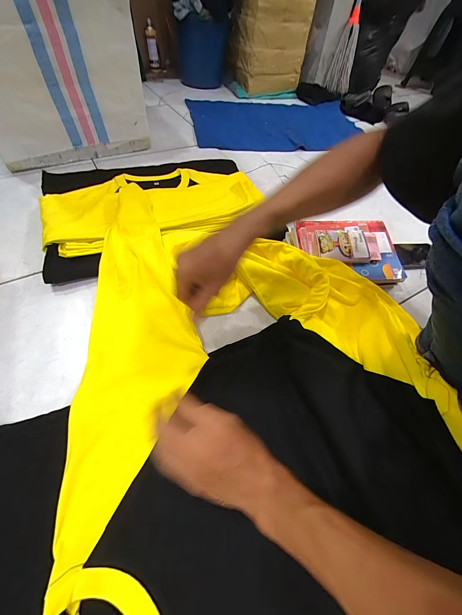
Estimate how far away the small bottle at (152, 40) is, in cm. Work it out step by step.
Opposite edges: (148, 17), (156, 70)
Physical span ≈ 28.9 cm
Apparent span = sqrt((156 - 148)^2 + (70 - 17)^2) = 54 px
Focal length ≈ 250 px
Distance from the camera = focal length * physical span / apparent span = 250 * 28.9 / 54 = 133.8 cm
